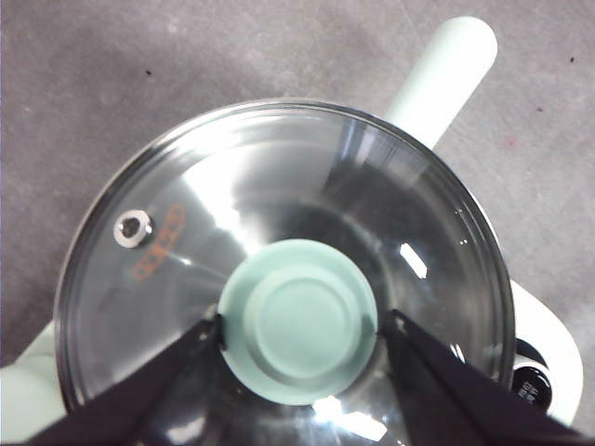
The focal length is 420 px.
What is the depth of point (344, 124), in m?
0.158
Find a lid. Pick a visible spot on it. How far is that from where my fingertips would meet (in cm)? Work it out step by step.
Where the fingertips would meet: pixel (307, 324), depth ≈ 12.3 cm
Lid: pixel (178, 242), depth ≈ 15.2 cm
Forward = object depth − fingertip depth = 15.2 − 12.3 = 2.9 cm
Right of the fingertips ≈ -4.6 cm
Down from the fingertips ≈ -2.3 cm
Straight-line distance = √(forward² + right² + down²) = √(2.9² + (-4.6)² + (-2.3)²) = 5.9 cm
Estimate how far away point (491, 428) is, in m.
0.068
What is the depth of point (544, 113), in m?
0.321
